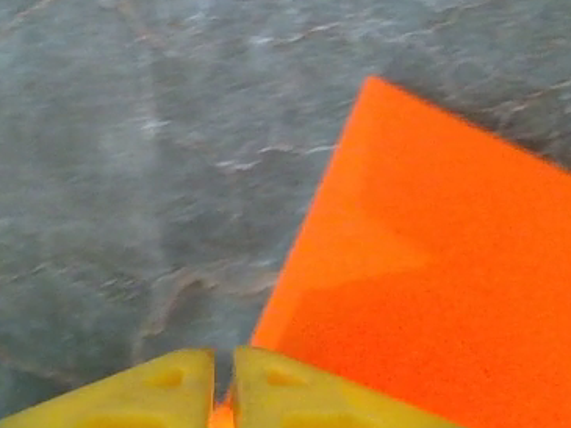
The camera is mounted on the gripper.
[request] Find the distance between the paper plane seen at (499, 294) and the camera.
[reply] approx. 11.3 cm
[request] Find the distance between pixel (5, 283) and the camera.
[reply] approx. 19.9 cm
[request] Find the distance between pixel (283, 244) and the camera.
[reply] approx. 14.9 cm
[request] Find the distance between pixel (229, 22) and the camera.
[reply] approx. 14.5 cm
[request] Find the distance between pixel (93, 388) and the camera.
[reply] approx. 7.7 cm
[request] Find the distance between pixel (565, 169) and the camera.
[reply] approx. 12.0 cm
